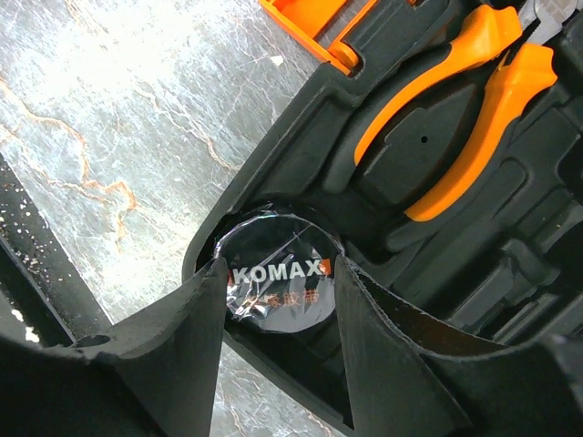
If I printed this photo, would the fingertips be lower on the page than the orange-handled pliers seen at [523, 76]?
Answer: yes
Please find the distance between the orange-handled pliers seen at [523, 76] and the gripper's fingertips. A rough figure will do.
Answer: 11 cm
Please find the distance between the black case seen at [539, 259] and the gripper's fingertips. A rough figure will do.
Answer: 12 cm
